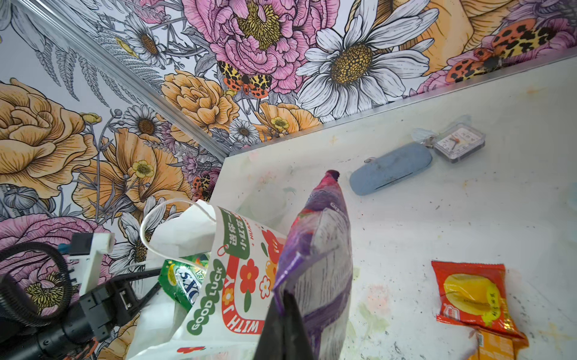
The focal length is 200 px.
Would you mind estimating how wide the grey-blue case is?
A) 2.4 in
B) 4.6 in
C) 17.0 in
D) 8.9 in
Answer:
A
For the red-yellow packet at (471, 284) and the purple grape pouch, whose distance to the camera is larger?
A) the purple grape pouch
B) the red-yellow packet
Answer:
B
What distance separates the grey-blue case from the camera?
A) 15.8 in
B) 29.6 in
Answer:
A
